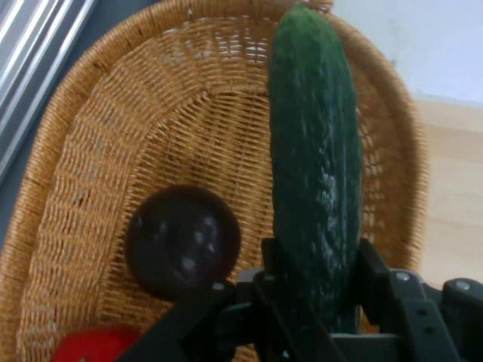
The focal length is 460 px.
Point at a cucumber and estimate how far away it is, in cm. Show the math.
Position in the image: (318, 166)
Endpoints: (273, 170), (362, 166)
Apparent size = √((362 − 273)² + (170 − 166)²) = 89 px
True size ≈ 3.2 cm
Distance = focal length × true size / apparent size = 460 × 3.2 / 89 = 16.5 cm
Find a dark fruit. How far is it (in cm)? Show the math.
Position in the image: (183, 240)
Endpoints: (127, 266), (232, 214)
Apparent size = √((232 − 127)² + (266 − 214)²) = 117 px
True size ≈ 7.9 cm
Distance = focal length × true size / apparent size = 460 × 7.9 / 117 = 31.1 cm
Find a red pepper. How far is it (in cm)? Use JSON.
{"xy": [94, 345], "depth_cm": 28.4}
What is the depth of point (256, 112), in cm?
37.6
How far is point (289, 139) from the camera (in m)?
0.155
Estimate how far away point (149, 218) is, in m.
0.301
